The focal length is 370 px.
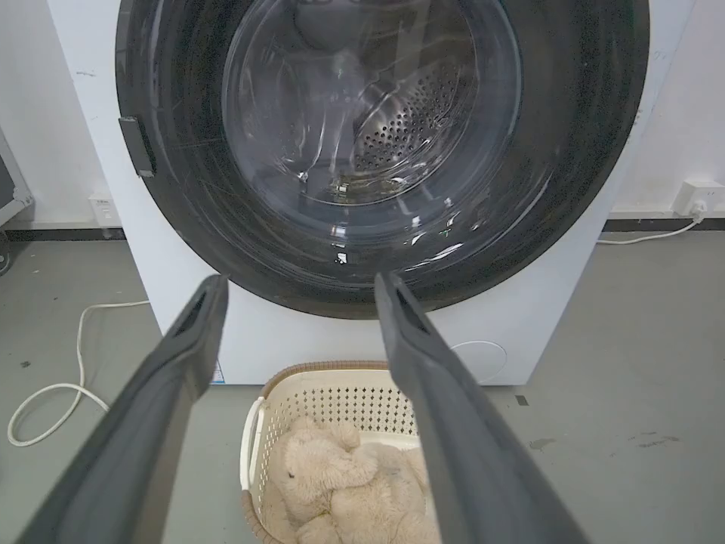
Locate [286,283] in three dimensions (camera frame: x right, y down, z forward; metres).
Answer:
(-0.096, 0.015, 0.458)

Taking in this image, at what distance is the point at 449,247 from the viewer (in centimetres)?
45.2

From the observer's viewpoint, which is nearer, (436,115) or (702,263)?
(436,115)

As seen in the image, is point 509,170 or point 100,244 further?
point 100,244

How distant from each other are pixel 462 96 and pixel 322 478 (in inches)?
18.62

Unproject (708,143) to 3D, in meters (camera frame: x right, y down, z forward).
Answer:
(0.893, -0.333, 1.021)

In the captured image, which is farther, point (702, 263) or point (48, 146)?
point (702, 263)

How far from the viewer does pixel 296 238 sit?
1.501 feet

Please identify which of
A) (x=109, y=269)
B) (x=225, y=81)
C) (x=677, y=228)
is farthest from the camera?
(x=677, y=228)

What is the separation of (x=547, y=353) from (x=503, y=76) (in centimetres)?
58.3

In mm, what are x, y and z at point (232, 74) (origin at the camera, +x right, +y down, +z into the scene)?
(-135, -207, 365)

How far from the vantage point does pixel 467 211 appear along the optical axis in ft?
1.48

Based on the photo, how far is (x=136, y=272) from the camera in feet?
3.10

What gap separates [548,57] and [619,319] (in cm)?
72.1

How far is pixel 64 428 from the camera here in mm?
585

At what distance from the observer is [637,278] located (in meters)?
0.99

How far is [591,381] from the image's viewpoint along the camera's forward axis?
2.421 ft

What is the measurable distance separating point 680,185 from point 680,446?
0.78 metres

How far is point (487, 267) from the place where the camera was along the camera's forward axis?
458 millimetres

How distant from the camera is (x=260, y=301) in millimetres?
525

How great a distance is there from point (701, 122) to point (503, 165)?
0.93 metres

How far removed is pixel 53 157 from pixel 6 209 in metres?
0.20

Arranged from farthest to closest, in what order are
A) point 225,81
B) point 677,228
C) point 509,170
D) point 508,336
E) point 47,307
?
point 677,228 → point 47,307 → point 508,336 → point 509,170 → point 225,81
